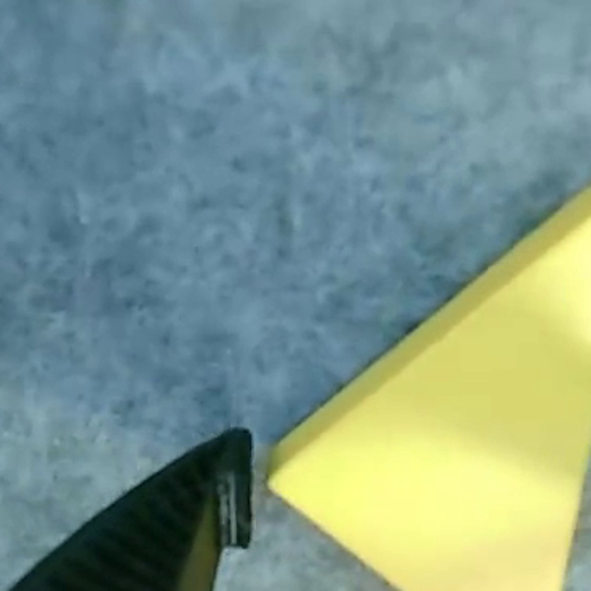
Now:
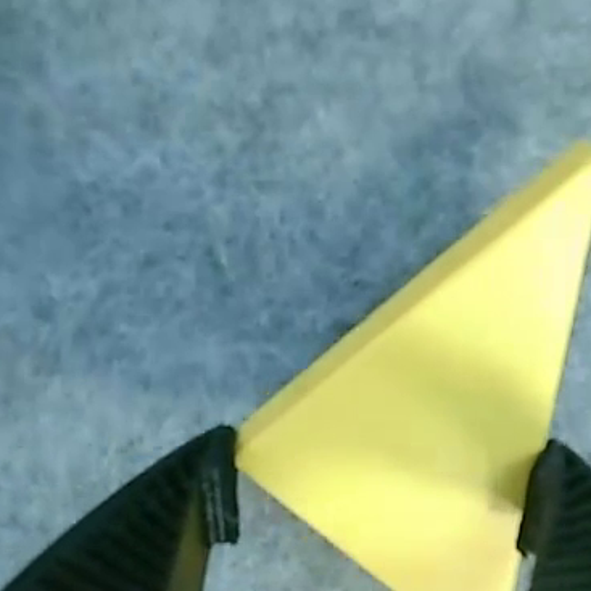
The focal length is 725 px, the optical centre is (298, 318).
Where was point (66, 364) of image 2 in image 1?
[77, 301]
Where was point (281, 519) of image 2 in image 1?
[281, 519]
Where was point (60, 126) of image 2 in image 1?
[136, 12]
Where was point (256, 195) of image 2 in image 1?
[352, 150]
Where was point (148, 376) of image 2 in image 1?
[170, 333]
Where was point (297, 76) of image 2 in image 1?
[440, 16]
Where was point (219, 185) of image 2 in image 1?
[311, 130]
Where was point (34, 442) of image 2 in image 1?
[16, 381]
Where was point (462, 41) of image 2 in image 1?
out of view
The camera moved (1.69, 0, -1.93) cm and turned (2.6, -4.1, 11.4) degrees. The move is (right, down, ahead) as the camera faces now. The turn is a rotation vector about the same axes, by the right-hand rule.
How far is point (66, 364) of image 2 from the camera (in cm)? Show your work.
Match in image 1: (77, 301)
Lens distortion: small
With the camera's turn undone = (77, 301) rotated by (-2.6, 4.1, -11.4) degrees = (136, 372)
Parallax in x = 136 - 66 = 70 px
Pixels from centre = 136 - 298 = -162 px
Depth = (focal length · move right - pixels from centre · move ahead) / parallax = (725 · 1.69 - (-162) · (-1.93)) / 70 = (1225.25 - 312.66) / 70 = 912.59 / 70 = 13.0 cm
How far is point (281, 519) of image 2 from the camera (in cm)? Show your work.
Match in image 1: (281, 519)
Lens distortion: small
With the camera's turn undone = (281, 519) rotated by (-2.6, 4.1, -11.4) degrees = (377, 550)
Parallax in x = 377 - 281 = 96 px
Pixels from centre = 377 - 298 = 79 px
Depth = (focal length · move right - pixels from centre · move ahead) / parallax = (725 · 1.69 - 79 · (-1.93)) / 96 = (1225.25 - (-152.47)) / 96 = 1377.72 / 96 = 14.4 cm
